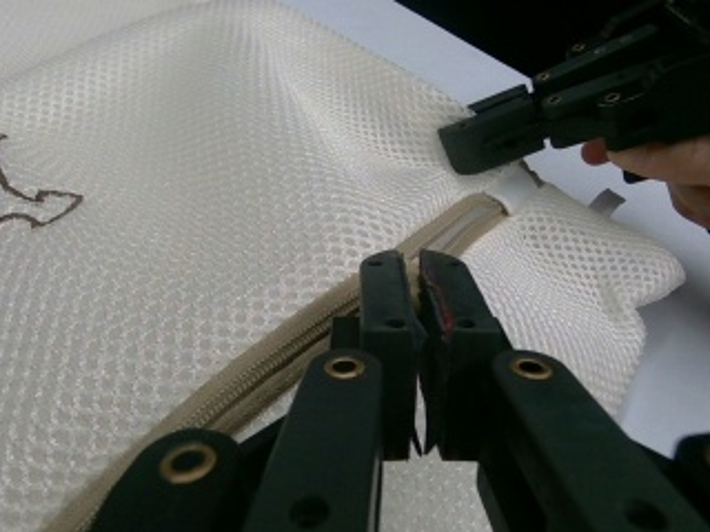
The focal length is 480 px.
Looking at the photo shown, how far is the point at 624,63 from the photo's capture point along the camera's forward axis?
0.660ft

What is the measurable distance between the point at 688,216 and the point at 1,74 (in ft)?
1.13

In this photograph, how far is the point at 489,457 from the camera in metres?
0.07

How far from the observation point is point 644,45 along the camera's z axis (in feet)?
0.64

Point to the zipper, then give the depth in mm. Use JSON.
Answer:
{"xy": [313, 333], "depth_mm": 120}

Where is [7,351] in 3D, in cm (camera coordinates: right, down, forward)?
(-8.6, 2.1, 12.0)

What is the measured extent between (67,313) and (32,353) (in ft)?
0.05

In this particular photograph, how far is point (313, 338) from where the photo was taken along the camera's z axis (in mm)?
120

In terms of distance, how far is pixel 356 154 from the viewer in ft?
0.71

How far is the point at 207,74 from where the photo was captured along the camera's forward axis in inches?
9.15

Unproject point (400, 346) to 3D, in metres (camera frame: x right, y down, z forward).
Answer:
(0.007, 0.013, 0.078)

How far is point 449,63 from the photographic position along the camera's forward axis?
1.280ft

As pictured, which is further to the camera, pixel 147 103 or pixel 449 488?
pixel 147 103

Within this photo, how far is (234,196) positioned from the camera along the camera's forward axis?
0.598 ft

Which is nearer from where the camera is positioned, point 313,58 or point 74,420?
point 74,420

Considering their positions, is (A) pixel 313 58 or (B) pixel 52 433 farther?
(A) pixel 313 58

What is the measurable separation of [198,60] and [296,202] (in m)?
0.12

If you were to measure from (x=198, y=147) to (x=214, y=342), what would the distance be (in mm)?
112
